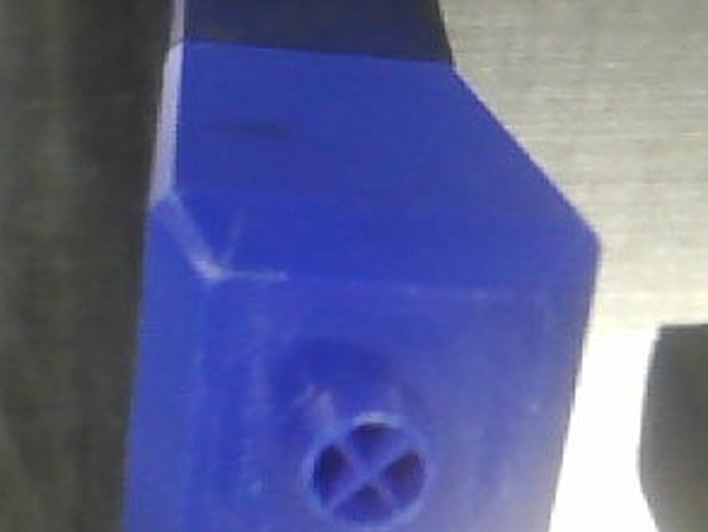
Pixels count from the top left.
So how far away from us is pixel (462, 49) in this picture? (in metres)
Close to 0.168 metres.
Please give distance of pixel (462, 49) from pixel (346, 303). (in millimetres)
The distance is about 74 millimetres.
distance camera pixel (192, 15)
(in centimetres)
Estimated at 16.0 centimetres.
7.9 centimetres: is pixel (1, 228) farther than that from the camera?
yes
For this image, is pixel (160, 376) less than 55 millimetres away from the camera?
no
